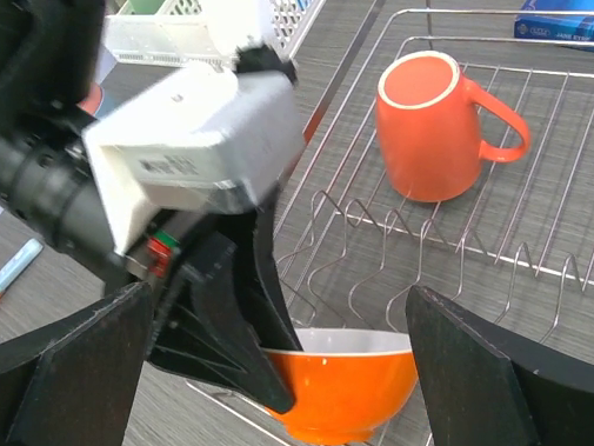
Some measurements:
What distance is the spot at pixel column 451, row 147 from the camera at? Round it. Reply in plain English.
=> Somewhere near 35 centimeters.
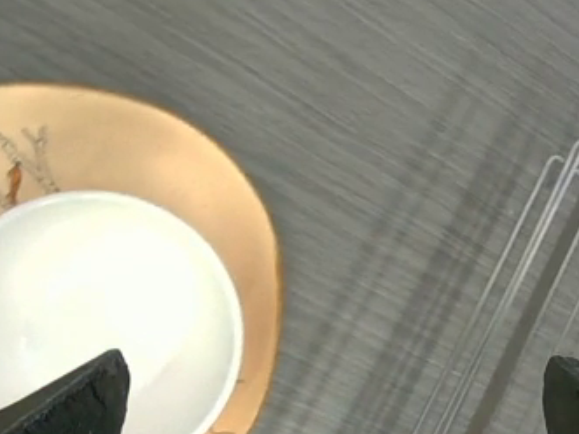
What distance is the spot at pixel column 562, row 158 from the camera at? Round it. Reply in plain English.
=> Somewhere near 42 centimeters.
